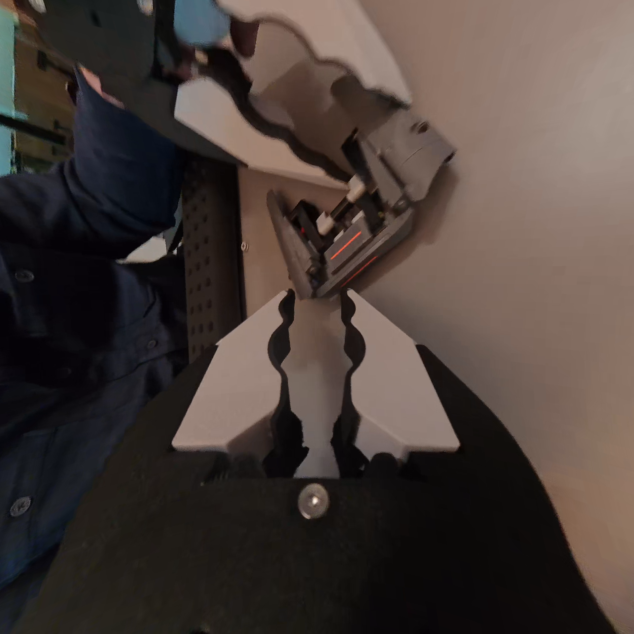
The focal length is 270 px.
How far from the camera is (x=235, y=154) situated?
149 millimetres

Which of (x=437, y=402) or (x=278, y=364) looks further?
(x=278, y=364)

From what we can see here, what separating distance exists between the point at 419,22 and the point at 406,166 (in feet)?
0.300

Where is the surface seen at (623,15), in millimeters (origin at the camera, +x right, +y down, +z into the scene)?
(107, -105, 93)

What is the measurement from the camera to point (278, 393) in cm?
7.5

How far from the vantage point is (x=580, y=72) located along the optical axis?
10.0 centimetres

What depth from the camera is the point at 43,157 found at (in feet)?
8.067

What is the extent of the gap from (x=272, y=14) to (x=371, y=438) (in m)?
0.158

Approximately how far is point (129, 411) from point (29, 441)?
3.14 inches

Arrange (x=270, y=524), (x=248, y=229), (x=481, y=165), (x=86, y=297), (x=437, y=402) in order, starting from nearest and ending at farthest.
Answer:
(x=270, y=524)
(x=437, y=402)
(x=481, y=165)
(x=248, y=229)
(x=86, y=297)

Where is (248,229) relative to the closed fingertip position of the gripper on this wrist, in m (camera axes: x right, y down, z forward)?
(-0.066, -0.069, 0.101)

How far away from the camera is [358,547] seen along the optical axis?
0.144 feet

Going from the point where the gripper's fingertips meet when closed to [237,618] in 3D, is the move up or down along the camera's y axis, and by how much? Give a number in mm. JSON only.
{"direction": "down", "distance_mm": 57}

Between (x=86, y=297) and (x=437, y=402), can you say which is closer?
(x=437, y=402)

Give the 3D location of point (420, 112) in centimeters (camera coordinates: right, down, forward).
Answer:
(5.5, -10.9, 14.2)

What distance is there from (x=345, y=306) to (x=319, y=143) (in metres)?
0.138

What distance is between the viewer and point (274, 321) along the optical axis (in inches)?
4.13

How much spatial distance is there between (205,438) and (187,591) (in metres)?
0.028

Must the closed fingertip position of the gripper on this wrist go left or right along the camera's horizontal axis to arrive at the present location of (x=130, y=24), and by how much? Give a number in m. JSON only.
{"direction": "left", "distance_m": 0.076}

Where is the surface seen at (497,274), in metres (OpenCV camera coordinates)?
(0.080, -0.019, 0.118)

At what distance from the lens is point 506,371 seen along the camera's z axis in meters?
0.116

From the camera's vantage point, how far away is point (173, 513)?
4.7 centimetres

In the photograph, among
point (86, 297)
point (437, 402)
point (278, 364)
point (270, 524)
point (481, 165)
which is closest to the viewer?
point (270, 524)

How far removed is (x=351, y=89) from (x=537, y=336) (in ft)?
0.521

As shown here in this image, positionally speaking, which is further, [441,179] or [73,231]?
[73,231]

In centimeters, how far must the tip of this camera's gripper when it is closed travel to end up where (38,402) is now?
31.9

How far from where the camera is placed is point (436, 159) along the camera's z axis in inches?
4.54
